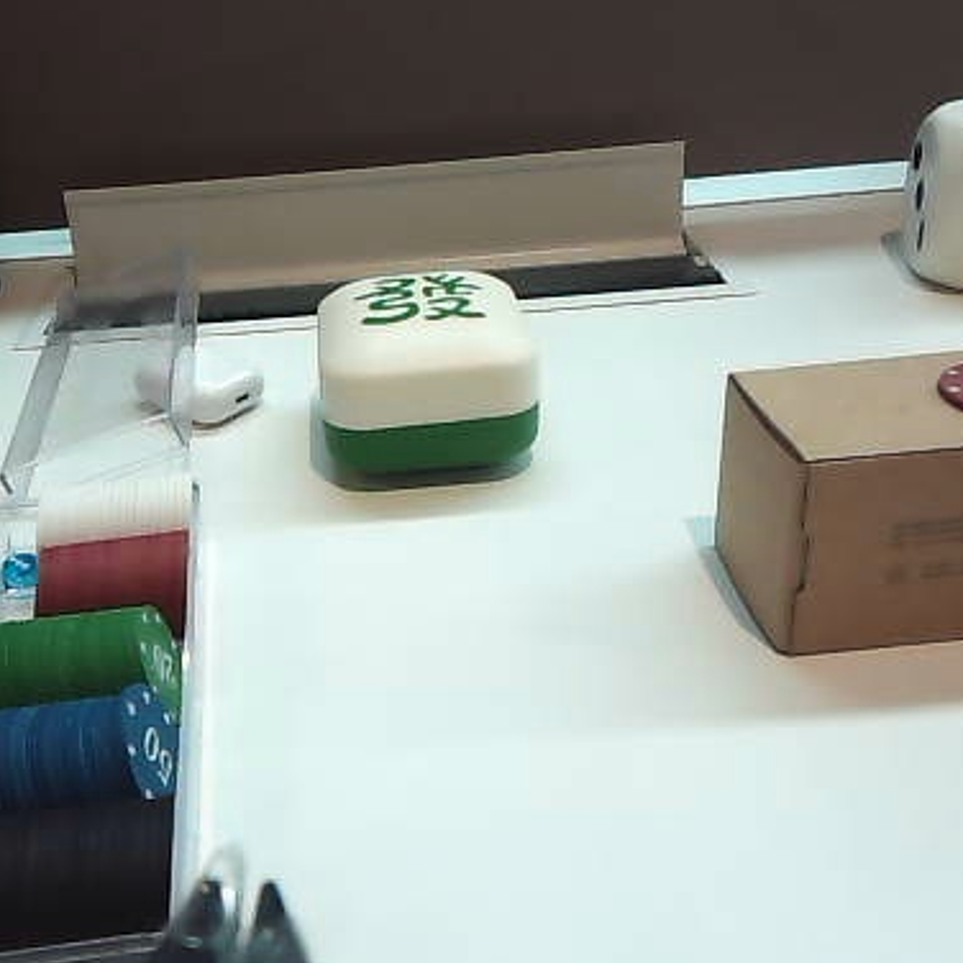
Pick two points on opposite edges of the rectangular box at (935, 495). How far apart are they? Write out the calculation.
True size ≈ 8.8 cm
Endpoints: (922, 357), (949, 638)
Size in pixels = √((949 - 922)² + (638 - 357)²) = 282 px
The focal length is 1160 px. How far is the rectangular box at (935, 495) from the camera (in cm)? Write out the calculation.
Depth = focal length × true size / size in pixels = 1160 × 8.8 / 282 = 36.2 cm
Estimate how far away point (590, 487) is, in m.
0.45
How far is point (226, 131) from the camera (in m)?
0.71
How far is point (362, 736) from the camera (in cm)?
33.9
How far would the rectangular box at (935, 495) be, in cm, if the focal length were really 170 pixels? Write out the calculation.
Depth = focal length × true size / size in pixels = 170 × 8.8 / 282 = 5.3 cm
